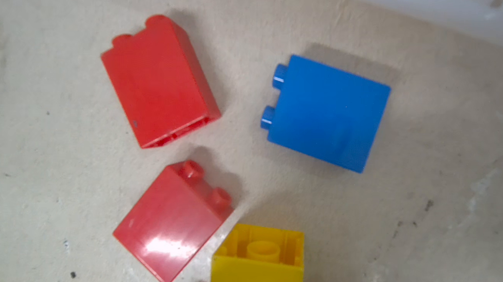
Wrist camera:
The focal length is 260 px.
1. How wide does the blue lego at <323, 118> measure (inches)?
The physical width of the blue lego at <323, 118> comes out to 1.5 inches.
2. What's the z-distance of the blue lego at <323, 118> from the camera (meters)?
The blue lego at <323, 118> appears at a camera distance of 0.097 meters.
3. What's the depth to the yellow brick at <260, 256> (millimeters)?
Seen from the camera, the yellow brick at <260, 256> lies at a depth of 93 millimeters.
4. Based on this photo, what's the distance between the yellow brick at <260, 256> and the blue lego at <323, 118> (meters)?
Taking depth into account, the yellow brick at <260, 256> and the blue lego at <323, 118> are 0.052 meters apart.
